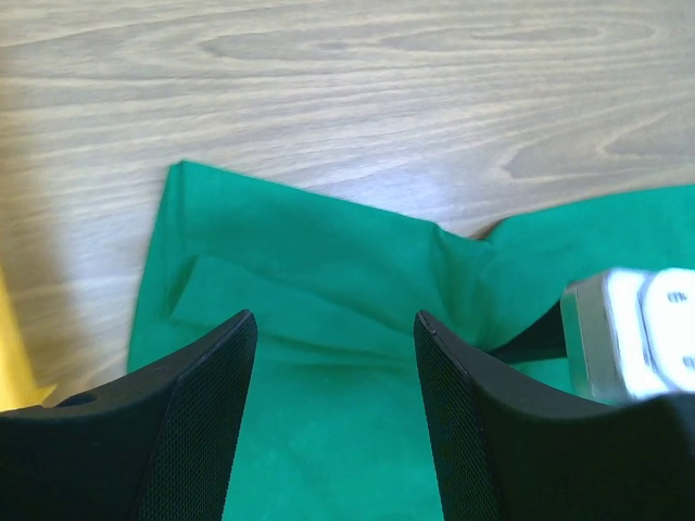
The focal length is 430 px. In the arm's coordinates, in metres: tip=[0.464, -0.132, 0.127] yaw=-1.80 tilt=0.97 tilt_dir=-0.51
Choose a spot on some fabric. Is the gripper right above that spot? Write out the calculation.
Fabric: at (333, 276)
Where the gripper would land: (273, 299)
Error right in the image ≈ 0.038 m
Error up in the image ≈ 0.013 m
Image right, in the arm's axes = (cos(yaw), sin(yaw)) = (cos(-1.80), sin(-1.80)) = (-0.227, -0.974)
Image up, in the arm's axes = (-sin(yaw), cos(yaw)) = (0.974, -0.227)
Move = error right × image right + error up × image up = 0.038 × (-0.227, -0.974) + 0.013 × (0.974, -0.227) = (0.004, -0.040) m
Target = tip + move = (0.464, -0.132) + (0.004, -0.040) = (0.468, -0.172) m
Distance to move = √(0.004² + (-0.040)²) = 0.040 m
Lined up (within 0.02 m)? 0.040 ≥ 0.02, so no
